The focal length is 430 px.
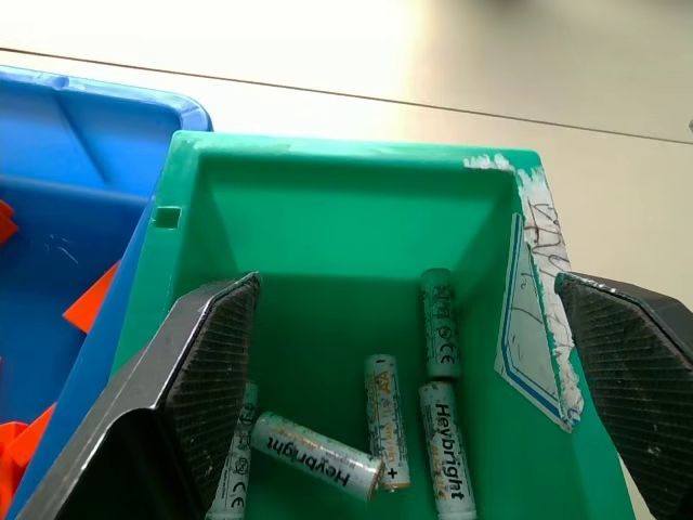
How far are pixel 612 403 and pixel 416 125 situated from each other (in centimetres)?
23.5

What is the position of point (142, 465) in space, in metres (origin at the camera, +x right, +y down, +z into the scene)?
(-0.026, 0.027, 0.056)

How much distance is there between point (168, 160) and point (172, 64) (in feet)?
0.64

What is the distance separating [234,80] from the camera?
28.5 centimetres

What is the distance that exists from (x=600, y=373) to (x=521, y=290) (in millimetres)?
54

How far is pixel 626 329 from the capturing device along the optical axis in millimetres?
73

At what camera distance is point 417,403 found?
18.3 cm

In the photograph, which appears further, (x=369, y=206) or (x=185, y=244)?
(x=369, y=206)

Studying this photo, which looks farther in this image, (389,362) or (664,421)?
(389,362)

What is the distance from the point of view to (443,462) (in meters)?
0.16

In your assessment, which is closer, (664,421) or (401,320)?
(664,421)

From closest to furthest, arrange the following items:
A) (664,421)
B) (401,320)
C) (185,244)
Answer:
(664,421)
(185,244)
(401,320)

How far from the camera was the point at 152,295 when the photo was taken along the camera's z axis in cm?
11.4

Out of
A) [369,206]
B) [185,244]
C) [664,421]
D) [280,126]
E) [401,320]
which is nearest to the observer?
[664,421]

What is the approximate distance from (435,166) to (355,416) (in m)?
0.11

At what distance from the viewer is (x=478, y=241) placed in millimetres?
174

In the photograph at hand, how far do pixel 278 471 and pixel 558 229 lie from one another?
13.8 centimetres

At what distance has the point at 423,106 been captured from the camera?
0.29 metres

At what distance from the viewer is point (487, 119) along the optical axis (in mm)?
291

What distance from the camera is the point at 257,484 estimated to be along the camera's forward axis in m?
0.17

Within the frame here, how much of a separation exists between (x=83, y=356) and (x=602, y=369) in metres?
0.13

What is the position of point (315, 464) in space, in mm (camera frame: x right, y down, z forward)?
(-9, 72, 149)

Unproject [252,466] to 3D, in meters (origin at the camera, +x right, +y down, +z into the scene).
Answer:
(-0.035, 0.082, 0.169)
